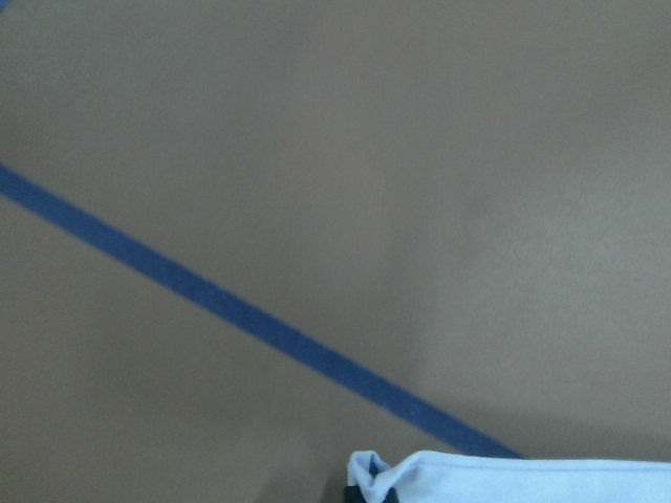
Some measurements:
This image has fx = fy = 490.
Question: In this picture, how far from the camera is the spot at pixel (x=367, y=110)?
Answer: 21.7 cm

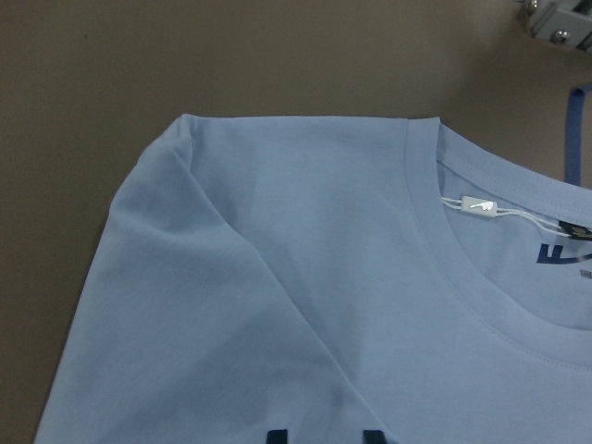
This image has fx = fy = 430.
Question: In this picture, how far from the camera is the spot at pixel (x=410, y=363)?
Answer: 19.4 cm

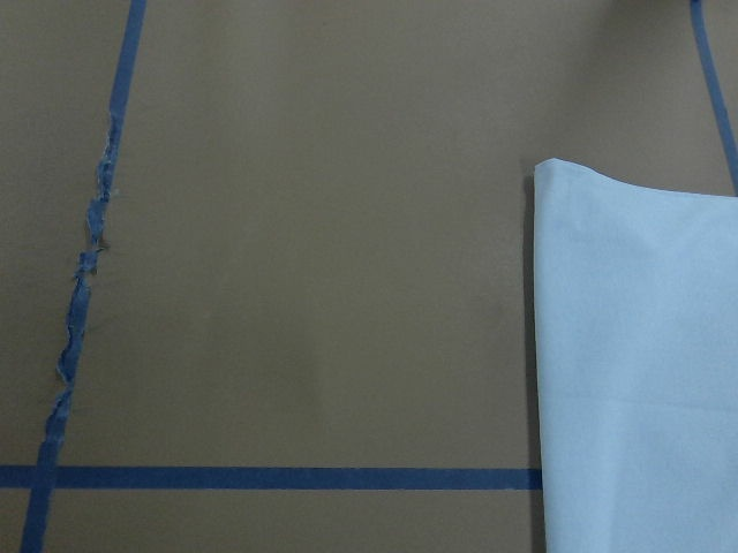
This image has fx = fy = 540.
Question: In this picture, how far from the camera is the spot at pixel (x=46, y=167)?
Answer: 29.9 cm

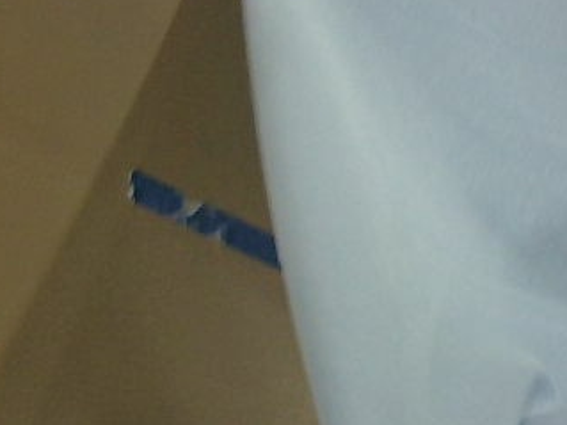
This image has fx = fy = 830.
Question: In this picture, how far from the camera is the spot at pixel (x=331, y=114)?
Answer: 27.2 cm

